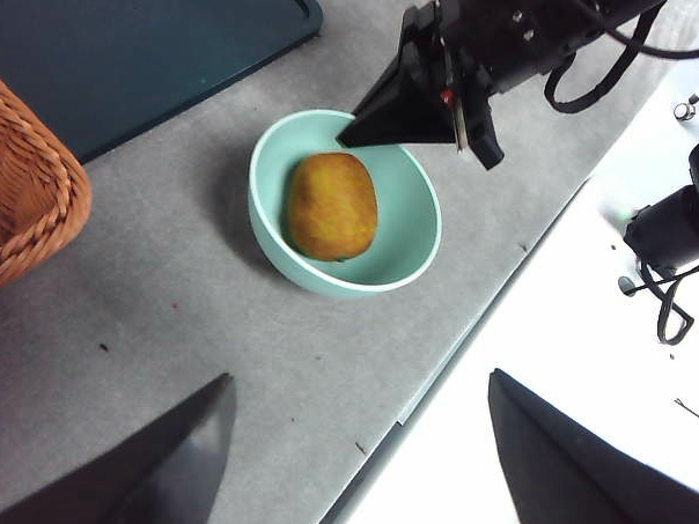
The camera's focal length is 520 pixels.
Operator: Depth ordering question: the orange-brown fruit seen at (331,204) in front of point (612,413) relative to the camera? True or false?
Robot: true
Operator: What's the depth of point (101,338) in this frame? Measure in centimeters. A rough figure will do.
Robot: roughly 29 centimeters
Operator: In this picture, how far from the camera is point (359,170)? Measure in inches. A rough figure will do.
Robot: roughly 13 inches
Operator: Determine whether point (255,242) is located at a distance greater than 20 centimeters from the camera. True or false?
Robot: true
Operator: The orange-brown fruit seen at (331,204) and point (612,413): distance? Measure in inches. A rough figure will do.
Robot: roughly 11 inches
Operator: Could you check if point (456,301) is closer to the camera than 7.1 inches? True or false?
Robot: false
